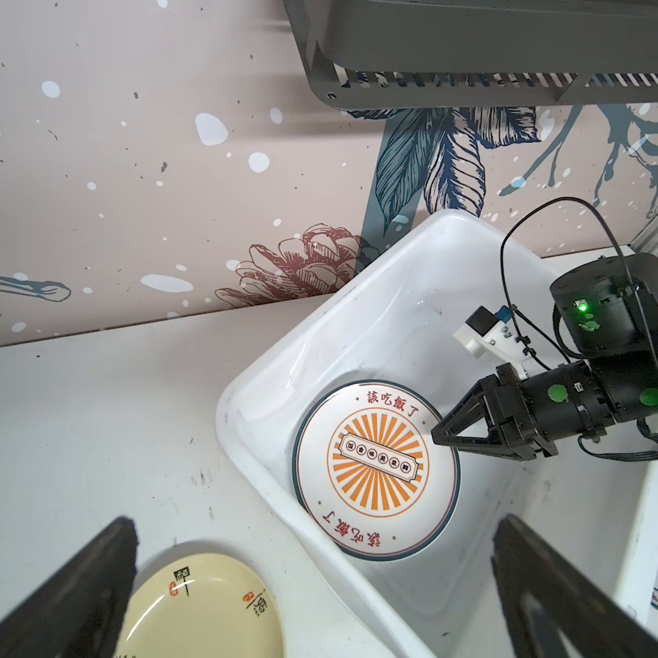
(1) A card covers exactly one half of the image, right or left. Which half must it be if the part of the white plastic bin @ 449,581 is showing? Format: JSON
Solution: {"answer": "left"}
(2) Is a small rightward camera yaw a good way to centre the pale yellow plate @ 204,608? Format: JSON
Solution: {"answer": "no"}
